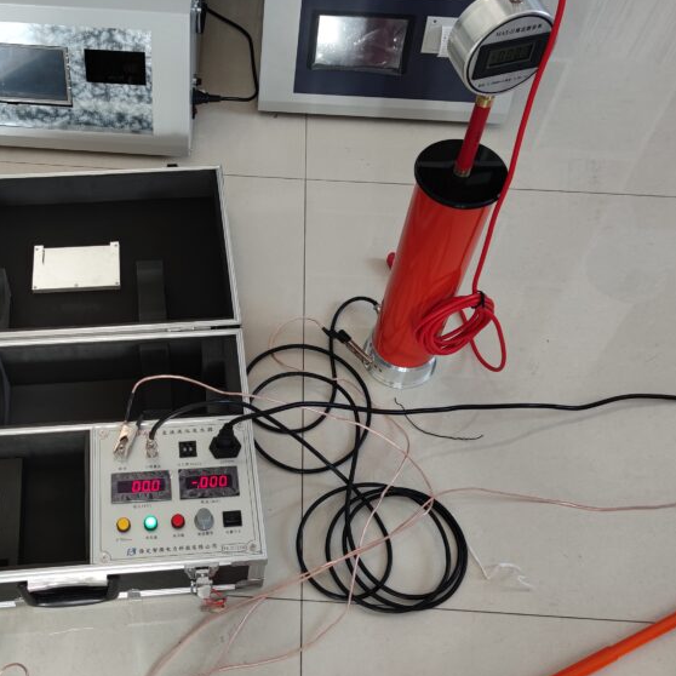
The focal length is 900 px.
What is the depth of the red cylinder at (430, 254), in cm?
125.4
